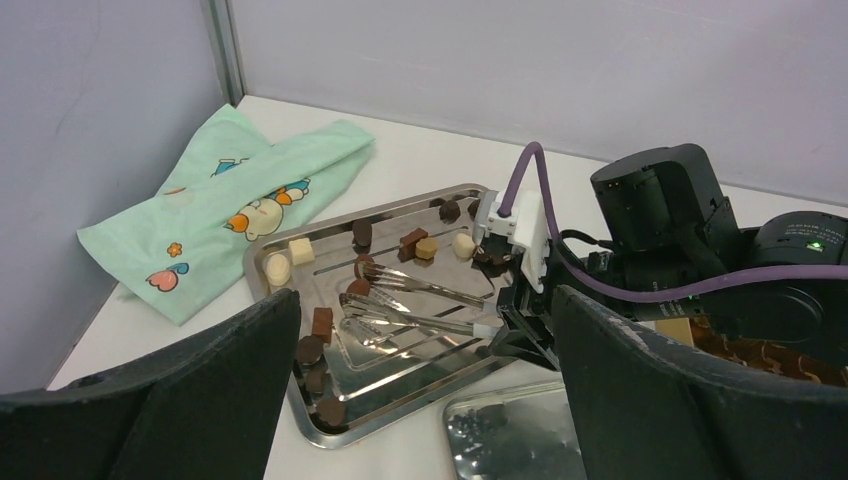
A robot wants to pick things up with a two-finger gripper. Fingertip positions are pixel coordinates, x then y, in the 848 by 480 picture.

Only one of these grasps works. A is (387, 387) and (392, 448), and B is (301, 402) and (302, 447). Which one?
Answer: A

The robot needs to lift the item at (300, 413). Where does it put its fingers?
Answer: [[393, 393], [398, 436]]

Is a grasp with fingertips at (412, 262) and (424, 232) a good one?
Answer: Yes

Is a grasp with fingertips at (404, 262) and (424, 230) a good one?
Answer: Yes

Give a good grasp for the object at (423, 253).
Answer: [[390, 255], [444, 249]]

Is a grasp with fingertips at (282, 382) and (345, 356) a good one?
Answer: No

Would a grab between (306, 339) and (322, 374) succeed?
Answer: No

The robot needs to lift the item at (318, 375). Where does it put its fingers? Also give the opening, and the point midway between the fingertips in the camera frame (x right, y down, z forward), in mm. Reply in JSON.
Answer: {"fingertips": [[295, 349], [335, 352]], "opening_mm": 40, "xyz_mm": [-117, 111, 438]}

